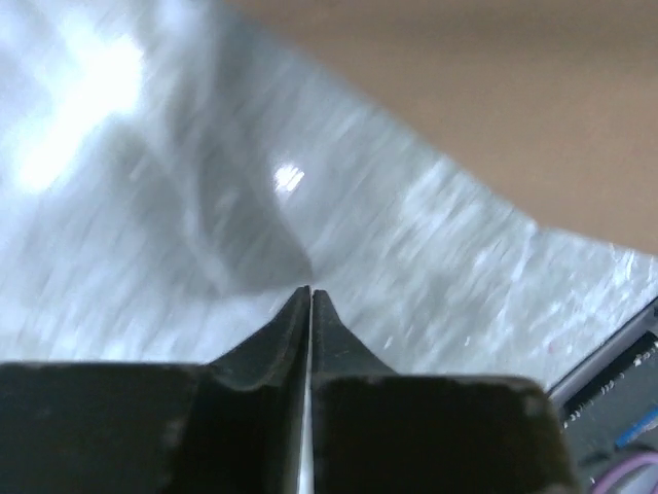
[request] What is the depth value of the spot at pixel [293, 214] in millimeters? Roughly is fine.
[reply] Close to 147 mm.
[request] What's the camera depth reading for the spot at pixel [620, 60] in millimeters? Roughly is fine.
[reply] Roughly 152 mm.
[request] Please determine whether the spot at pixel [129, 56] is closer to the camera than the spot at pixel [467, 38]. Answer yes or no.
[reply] yes
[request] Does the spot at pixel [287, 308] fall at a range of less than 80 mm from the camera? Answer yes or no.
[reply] no
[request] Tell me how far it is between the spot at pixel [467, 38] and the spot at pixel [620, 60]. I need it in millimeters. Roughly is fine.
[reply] Best guess: 68 mm.
